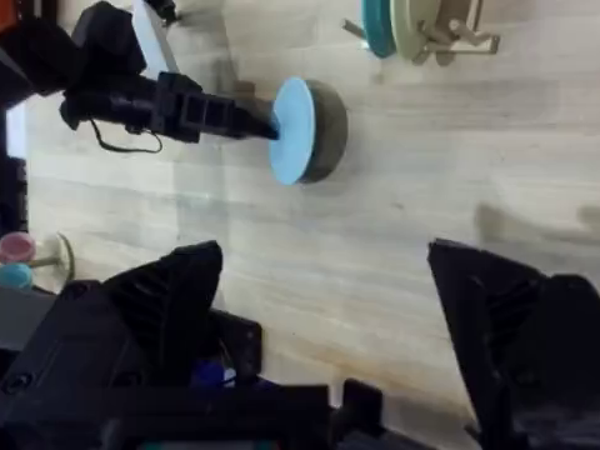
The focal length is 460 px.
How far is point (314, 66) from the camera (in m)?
0.504
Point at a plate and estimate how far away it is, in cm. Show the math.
Pixel: (290, 129)
Edge pixels: (289, 184), (298, 77)
Size in the image = sqrt((298 - 289)^2 + (184 - 77)^2) = 107 px
Real size: about 11.2 cm
Distance from the camera = focal length * real size / size in the image = 460 * 11.2 / 107 = 48.1 cm
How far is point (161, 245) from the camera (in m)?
0.690
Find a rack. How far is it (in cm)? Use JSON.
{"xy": [431, 25], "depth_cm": 37.7}
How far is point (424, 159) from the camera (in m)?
0.438
